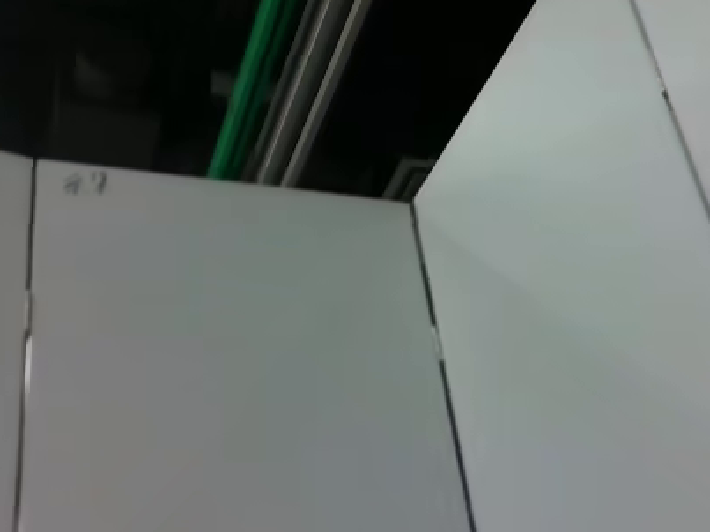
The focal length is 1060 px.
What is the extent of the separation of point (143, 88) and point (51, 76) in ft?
0.921

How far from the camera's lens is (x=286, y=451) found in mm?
1009

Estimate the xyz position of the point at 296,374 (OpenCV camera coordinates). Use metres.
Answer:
(-0.058, 0.108, 1.063)

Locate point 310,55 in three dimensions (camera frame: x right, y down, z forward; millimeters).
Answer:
(-111, -542, 2799)

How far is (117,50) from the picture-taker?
10.861ft

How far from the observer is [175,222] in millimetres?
1129

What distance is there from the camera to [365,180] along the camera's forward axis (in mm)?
3518

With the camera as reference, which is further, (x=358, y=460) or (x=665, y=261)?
(x=358, y=460)

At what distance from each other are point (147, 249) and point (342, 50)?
1751 millimetres

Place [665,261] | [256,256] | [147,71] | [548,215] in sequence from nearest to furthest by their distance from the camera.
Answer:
[665,261], [548,215], [256,256], [147,71]

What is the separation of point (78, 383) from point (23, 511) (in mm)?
129

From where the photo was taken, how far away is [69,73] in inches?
132.04

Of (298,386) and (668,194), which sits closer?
(668,194)

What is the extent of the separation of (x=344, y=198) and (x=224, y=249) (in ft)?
0.555

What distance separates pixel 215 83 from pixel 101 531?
2.539m

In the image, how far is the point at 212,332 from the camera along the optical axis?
1062 mm

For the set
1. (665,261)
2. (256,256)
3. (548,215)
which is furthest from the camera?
(256,256)

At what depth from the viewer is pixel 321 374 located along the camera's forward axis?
1072 mm

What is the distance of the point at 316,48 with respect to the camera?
277.4 cm

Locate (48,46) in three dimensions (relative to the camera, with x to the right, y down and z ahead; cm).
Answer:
(-90.5, -64.9, 331.2)

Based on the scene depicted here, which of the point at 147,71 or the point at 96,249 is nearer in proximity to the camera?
the point at 96,249

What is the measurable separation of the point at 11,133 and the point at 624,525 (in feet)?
9.988

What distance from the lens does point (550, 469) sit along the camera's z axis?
2.980ft
